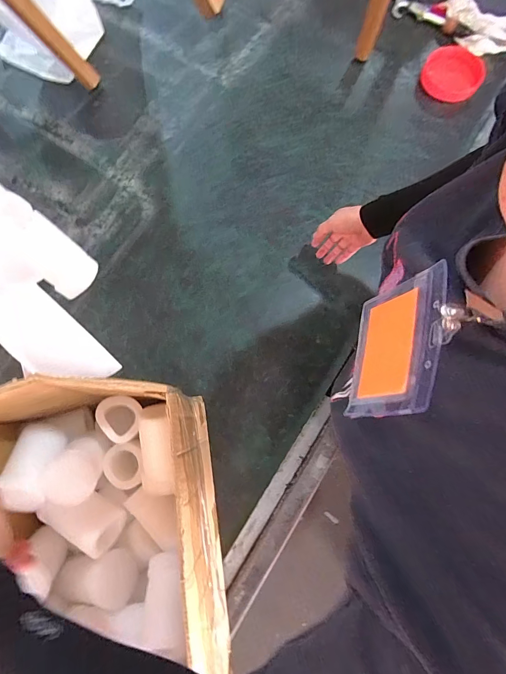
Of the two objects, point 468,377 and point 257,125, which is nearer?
point 468,377

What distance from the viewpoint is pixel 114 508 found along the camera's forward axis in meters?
0.466

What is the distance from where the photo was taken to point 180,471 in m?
0.322

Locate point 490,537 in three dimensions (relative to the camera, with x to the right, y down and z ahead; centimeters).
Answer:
(9.2, 7.9, 13.8)

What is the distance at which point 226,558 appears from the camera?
2.029 feet

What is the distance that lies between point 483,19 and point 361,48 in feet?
1.051

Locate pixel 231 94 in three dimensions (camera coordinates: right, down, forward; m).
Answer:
(-0.057, -0.590, 0.848)

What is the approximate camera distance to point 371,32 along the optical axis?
32.20 inches

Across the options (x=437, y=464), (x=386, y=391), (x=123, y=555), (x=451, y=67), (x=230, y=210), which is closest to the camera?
(x=437, y=464)

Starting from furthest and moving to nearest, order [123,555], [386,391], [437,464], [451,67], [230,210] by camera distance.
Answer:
[451,67] > [230,210] > [123,555] > [386,391] > [437,464]

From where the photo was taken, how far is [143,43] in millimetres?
863

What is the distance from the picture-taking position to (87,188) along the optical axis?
77.6 centimetres

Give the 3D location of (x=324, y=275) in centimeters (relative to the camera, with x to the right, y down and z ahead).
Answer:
(15.1, -13.0, 75.4)

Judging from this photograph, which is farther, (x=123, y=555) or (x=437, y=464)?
(x=123, y=555)

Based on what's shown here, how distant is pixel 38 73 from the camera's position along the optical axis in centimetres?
83.7

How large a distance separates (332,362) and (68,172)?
0.745 metres

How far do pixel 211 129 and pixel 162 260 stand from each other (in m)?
0.345

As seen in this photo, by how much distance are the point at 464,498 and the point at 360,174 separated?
0.816 metres

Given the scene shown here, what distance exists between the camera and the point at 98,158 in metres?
0.793

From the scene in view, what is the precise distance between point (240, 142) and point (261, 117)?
8.3 cm

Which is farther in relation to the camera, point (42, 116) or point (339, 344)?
point (42, 116)

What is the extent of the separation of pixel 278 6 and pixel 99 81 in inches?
20.31

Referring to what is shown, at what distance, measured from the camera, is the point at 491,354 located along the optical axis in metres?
0.176
